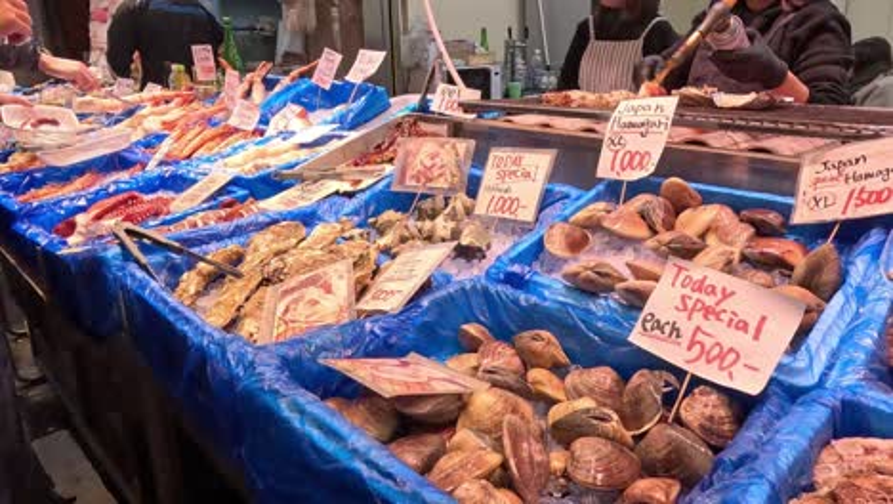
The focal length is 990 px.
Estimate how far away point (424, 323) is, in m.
1.308
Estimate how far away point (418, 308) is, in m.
1.307
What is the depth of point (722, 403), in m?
1.043
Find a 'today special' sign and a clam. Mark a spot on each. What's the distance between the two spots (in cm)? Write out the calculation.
'today special' sign: at (718, 325), depth ≈ 102.8 cm
Clam: at (586, 422), depth ≈ 103.0 cm
Difference across the image ≈ 17.1 cm
Depth difference = 103.0 - 102.8 = 0.2 cm
Straight-line distance = √(difference across the image² + depth difference²) = √(17.1² + 0.2²) = 17.1 cm
